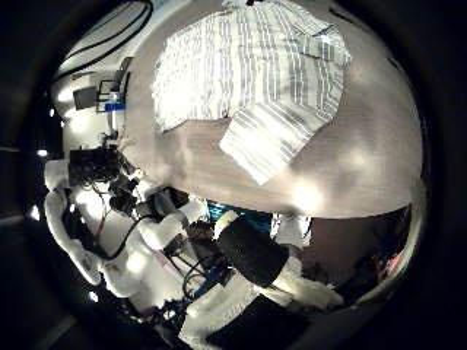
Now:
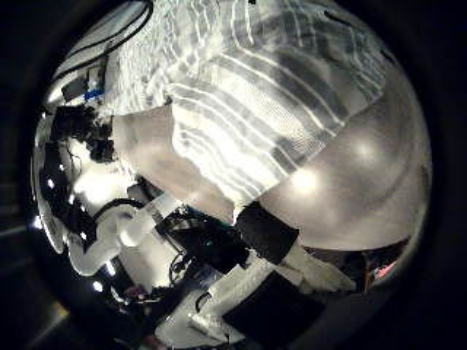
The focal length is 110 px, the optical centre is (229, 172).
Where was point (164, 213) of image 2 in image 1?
[190, 219]
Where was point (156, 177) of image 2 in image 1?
[193, 182]
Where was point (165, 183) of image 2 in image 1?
[203, 186]
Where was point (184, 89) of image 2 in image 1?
[246, 119]
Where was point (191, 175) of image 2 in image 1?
[236, 174]
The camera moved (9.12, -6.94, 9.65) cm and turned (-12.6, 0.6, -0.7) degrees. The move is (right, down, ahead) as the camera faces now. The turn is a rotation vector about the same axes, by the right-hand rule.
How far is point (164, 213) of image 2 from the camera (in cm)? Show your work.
Match in image 1: (190, 219)
Lens distortion: too large to triangulate
Estimated depth ≈ 41.9 cm
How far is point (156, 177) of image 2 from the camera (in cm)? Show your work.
Match in image 1: (193, 182)
Lens distortion: too large to triangulate
Estimated depth ≈ 31.9 cm
